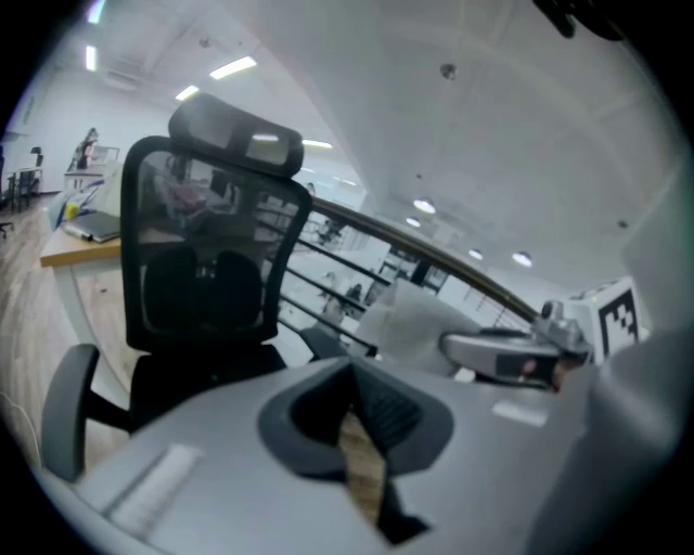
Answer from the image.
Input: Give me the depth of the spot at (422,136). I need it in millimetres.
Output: 2384 mm
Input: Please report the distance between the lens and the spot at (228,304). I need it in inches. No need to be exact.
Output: 16 in
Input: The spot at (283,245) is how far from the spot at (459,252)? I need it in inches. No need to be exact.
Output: 274 in
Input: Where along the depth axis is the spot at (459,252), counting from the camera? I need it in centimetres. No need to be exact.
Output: 566 cm
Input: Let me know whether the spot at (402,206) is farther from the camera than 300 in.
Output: no
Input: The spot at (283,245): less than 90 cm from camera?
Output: yes
